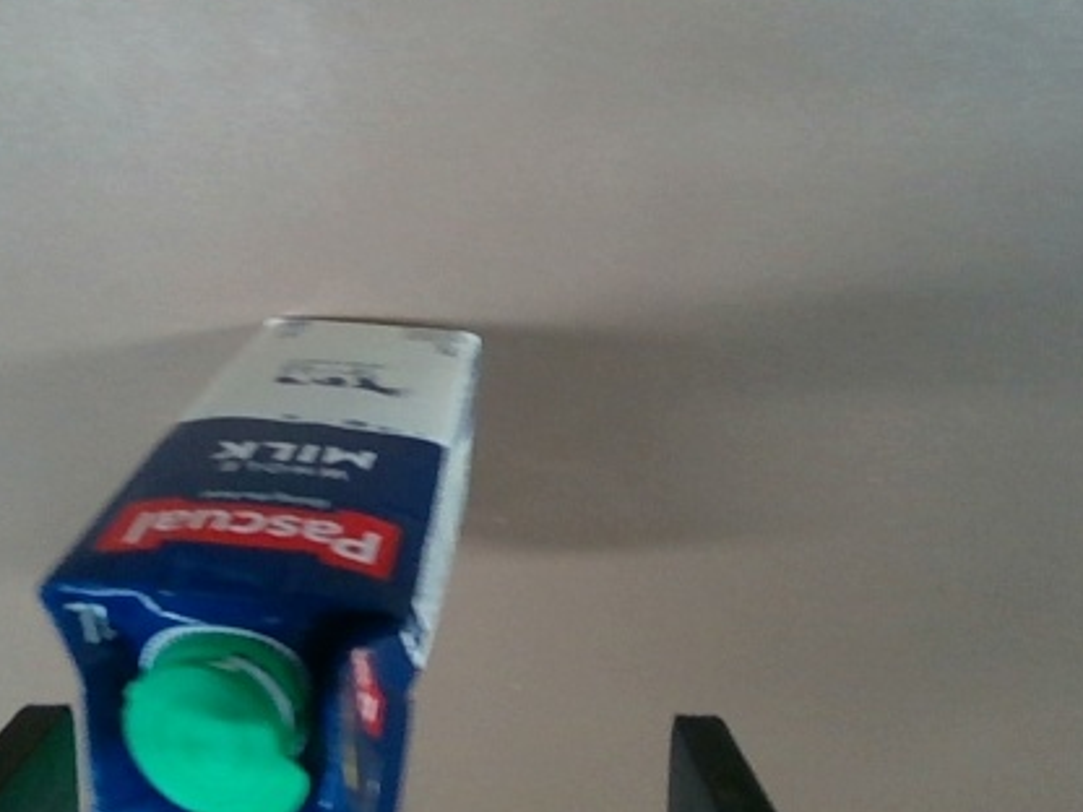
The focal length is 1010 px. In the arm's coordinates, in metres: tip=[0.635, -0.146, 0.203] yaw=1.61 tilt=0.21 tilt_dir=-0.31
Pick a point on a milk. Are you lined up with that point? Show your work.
Milk: at (282, 625)
Going straight down, the gripper lands at: (388, 699)
Offset right in the image ≈ -0.017 m
Offset up in the image ≈ 0.016 m
Image right, in the arm's axes = (cos(yaw), sin(yaw)) = (cos(1.61), sin(1.61)) = (-0.039, 0.999)
Image up, in the arm's axes = (-sin(yaw), cos(yaw)) = (-0.999, -0.039)
Move = offset right × image right + offset up × image up = -0.017 × (-0.039, 0.999) + 0.016 × (-0.999, -0.039) = (-0.015, -0.018) m
New position = tip + move = (0.635, -0.146) + (-0.015, -0.018) = (0.620, -0.164) m
Length of the move = √((-0.015)² + (-0.018)²) = 0.023 m
Lined up (within 0.02 m)? 0.023 ≥ 0.02, so no
